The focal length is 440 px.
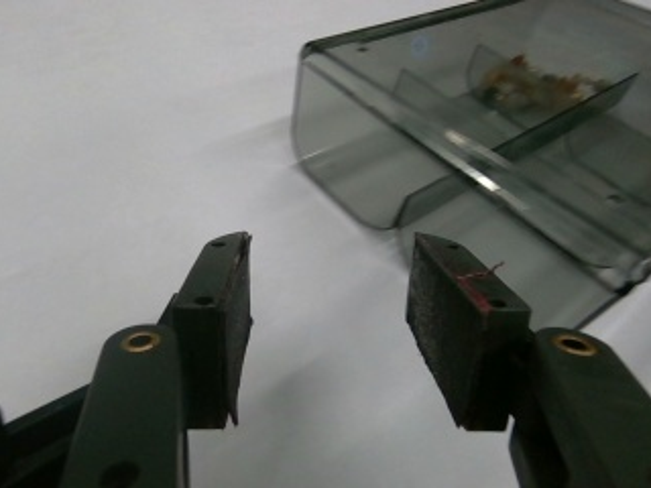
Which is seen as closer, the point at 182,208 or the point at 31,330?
the point at 31,330

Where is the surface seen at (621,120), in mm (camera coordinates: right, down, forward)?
(162, -68, 255)

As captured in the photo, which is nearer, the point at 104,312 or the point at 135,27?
the point at 104,312

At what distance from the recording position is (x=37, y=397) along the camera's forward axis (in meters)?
0.111

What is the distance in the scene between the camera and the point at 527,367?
7.1cm

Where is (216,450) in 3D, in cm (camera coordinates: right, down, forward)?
(-2.8, 5.3, 11.2)

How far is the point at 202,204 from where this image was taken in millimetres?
165

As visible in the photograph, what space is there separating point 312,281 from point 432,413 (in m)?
0.055

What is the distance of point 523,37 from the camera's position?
265 mm

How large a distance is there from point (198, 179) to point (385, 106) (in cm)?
7.8

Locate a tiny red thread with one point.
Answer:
[491, 271]

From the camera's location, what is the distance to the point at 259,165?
0.605 feet

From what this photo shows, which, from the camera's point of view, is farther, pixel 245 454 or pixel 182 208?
pixel 182 208

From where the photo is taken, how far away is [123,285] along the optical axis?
0.449 feet

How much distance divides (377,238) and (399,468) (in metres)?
0.080

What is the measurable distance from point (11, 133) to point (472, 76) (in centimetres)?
22.6

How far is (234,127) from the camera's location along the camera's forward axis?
0.198 m

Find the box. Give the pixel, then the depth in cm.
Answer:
(511, 143), 18.2 cm

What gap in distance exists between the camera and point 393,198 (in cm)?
15.4
